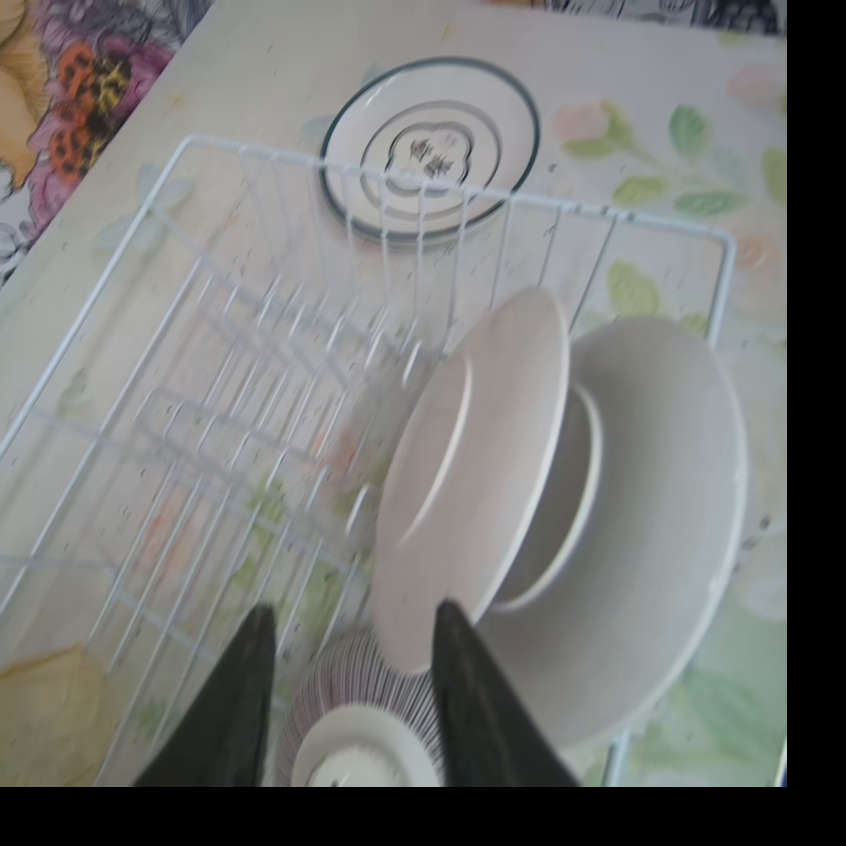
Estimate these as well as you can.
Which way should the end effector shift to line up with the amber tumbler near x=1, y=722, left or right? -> Pretty sure it's left.
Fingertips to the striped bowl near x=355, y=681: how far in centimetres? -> roughly 16 cm
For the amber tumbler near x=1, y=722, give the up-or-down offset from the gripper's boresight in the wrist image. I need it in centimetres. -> It's 16 cm down.
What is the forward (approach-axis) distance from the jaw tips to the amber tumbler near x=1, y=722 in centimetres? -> 7 cm.
